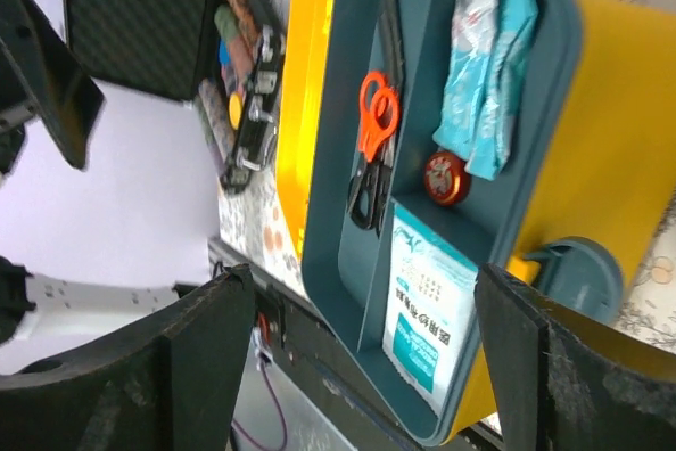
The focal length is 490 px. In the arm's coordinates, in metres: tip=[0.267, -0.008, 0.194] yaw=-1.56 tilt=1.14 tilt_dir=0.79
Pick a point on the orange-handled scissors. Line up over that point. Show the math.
Orange-handled scissors: pixel (381, 104)
Going straight down, the gripper lands at: (536, 239)
Error right in the picture ≈ -0.107 m
Error up in the picture ≈ 0.055 m
Picture right, in the arm's axes = (cos(yaw), sin(yaw)) = (cos(-1.56), sin(-1.56)) = (0.011, -1.000)
Picture up, in the arm's axes = (-sin(yaw), cos(yaw)) = (1.000, 0.011)
Move = error right × picture right + error up × picture up = -0.107 × (0.011, -1.000) + 0.055 × (1.000, 0.011) = (0.054, 0.108) m
New position = tip + move = (0.267, -0.008) + (0.054, 0.108) = (0.321, 0.100) m
Length of the move = √(0.054² + 0.108²) = 0.121 m
Lined up to begin with (within 0.02 m)? 0.121 ≥ 0.02, so no
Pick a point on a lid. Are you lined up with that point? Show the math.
Lid: pixel (578, 276)
Going straight down, the gripper lands at: (536, 239)
Error right in the picture ≈ 0.014 m
Error up in the picture ≈ -0.013 m
Picture right, in the arm's axes = (cos(yaw), sin(yaw)) = (cos(-1.56), sin(-1.56)) = (0.011, -1.000)
Picture up, in the arm's axes = (-sin(yaw), cos(yaw)) = (1.000, 0.011)
Move = error right × picture right + error up × picture up = 0.014 × (0.011, -1.000) + (-0.013) × (1.000, 0.011) = (-0.013, -0.014) m
New position = tip + move = (0.267, -0.008) + (-0.013, -0.014) = (0.254, -0.022) m
Length of the move = √((-0.013)² + (-0.014)²) = 0.019 m
Lined up (within 0.02 m)? 0.019 < 0.02, so yes
